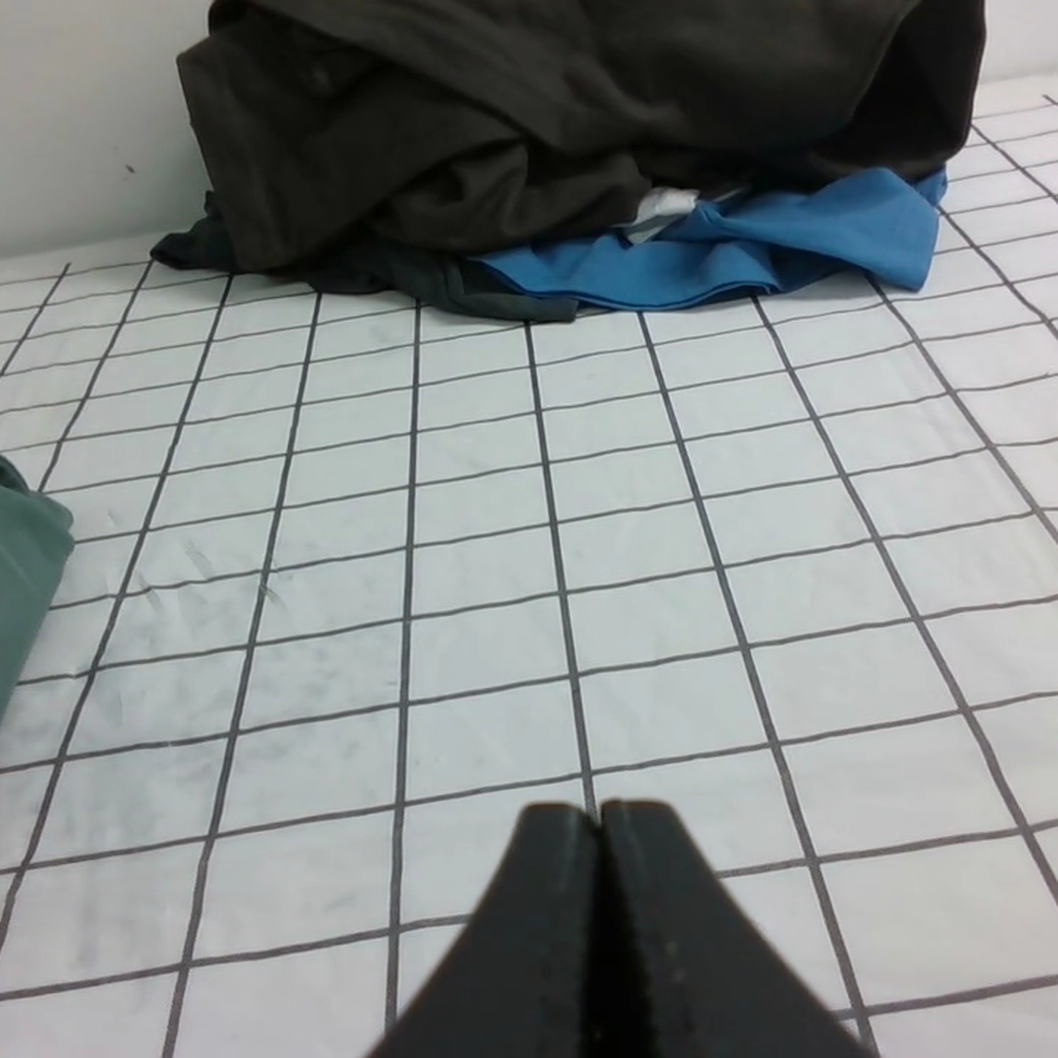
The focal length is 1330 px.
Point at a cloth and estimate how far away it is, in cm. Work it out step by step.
Position in the image: (764, 244)
Opposite edges: (484, 262), (938, 225)
Apparent span = √((938 − 484)² + (262 − 225)²) = 456 px
Real span ≈ 19.4 cm
Depth = focal length × real span / apparent span = 1330 × 19.4 / 456 = 56.6 cm
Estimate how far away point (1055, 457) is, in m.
0.429
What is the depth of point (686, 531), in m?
0.427
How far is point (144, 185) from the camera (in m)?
0.748
